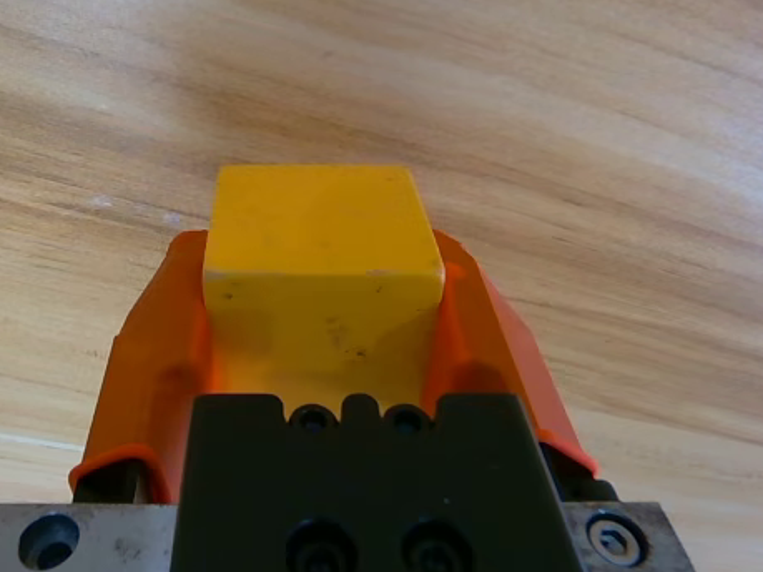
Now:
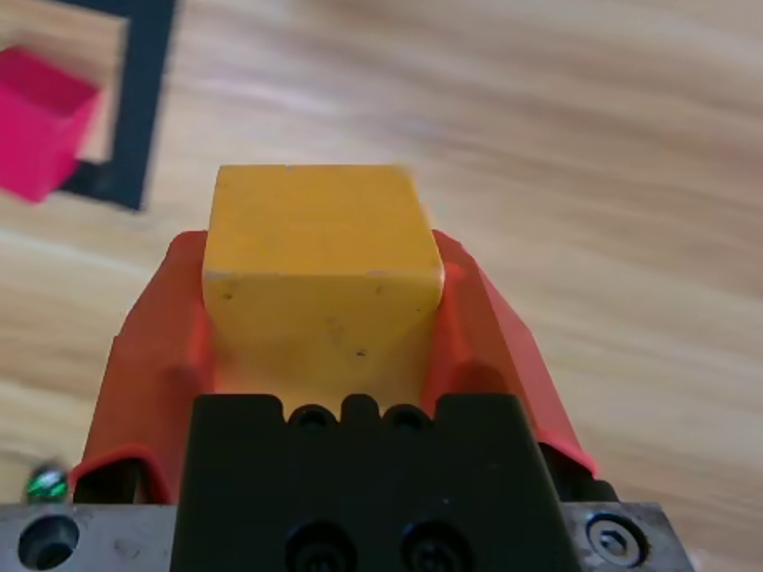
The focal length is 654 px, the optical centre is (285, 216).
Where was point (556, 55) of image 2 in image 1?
[362, 130]
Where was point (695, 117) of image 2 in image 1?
[547, 215]
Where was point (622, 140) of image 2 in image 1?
hidden
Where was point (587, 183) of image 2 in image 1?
hidden
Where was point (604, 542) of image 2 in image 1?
on the gripper
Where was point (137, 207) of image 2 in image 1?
out of view
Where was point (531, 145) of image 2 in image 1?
hidden
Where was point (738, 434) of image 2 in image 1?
hidden
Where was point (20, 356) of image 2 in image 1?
out of view
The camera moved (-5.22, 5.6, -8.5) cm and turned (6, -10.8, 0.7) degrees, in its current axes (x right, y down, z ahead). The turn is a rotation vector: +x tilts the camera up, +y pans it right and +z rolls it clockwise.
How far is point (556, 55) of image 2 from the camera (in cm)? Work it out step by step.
In image 1: (362, 130)
Lens distortion: small
With the camera's turn undone = (362, 130) rotated by (-6, 10.8, -0.7) degrees = (490, 195)
Parallax in y = 195 − 55 = 140 px
Pixels from centre = 195 − 216 = -21 px
Depth = (focal length × move down − pixels from centre × move ahead) / parallax = (654 × 5.6 − (-21) × (-8.5)) / 140 = (3662.4 − 178.5) / 140 = 3483.9 / 140 = 24.9 cm
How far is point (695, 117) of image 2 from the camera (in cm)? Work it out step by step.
In image 1: (547, 215)
Lens distortion: small
With the camera's turn undone = (547, 215) rotated by (-6, 10.8, -0.7) degrees = (706, 283)
Parallax in y = 283 − 117 = 166 px
Pixels from centre = 283 − 216 = 67 px
Depth = (focal length × move down − pixels from centre × move ahead) / parallax = (654 × 5.6 − 67 × (-8.5)) / 166 = (3662.4 − (-569.5)) / 166 = 4231.9 / 166 = 25.5 cm
